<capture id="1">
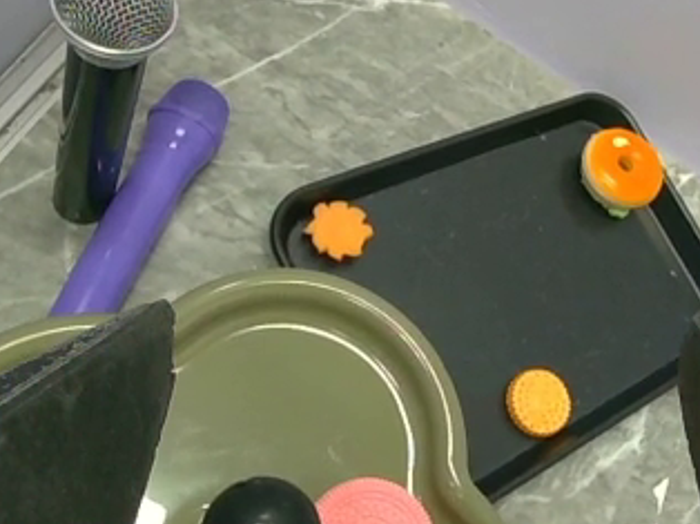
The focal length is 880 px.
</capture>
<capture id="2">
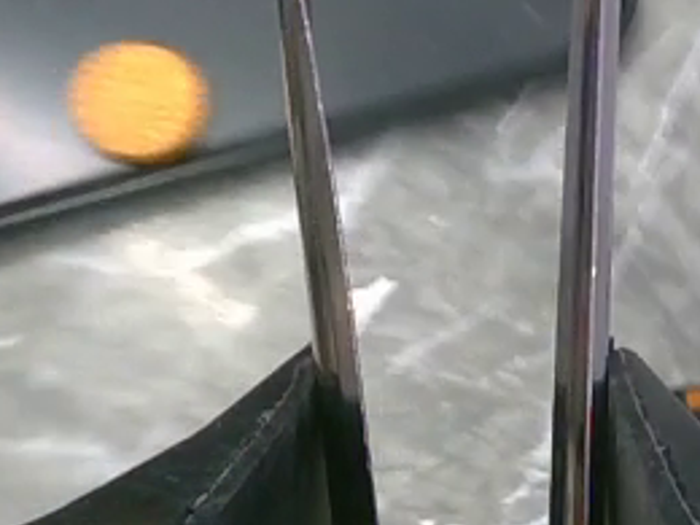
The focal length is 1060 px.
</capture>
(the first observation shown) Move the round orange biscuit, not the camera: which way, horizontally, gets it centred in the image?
left

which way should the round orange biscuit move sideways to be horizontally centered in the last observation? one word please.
right

